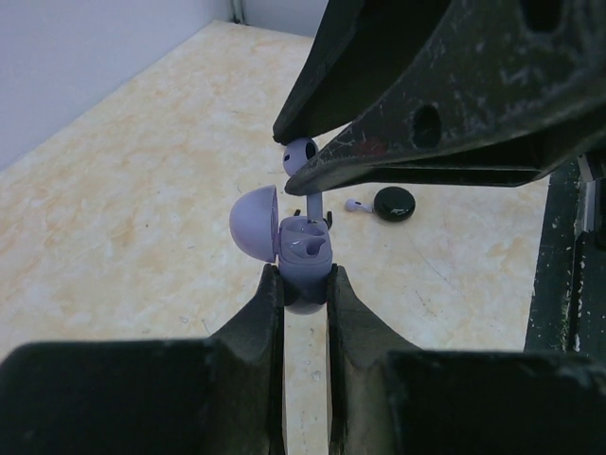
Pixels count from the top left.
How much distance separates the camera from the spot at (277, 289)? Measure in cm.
12.6cm.
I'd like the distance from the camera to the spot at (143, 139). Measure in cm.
56.2cm.
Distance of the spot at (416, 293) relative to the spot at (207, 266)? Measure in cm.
22.8cm.
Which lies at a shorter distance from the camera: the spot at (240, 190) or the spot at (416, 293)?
The spot at (416, 293).
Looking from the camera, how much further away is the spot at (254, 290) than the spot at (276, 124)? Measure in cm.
26.4cm.
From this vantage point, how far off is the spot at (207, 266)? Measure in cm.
41.5cm.
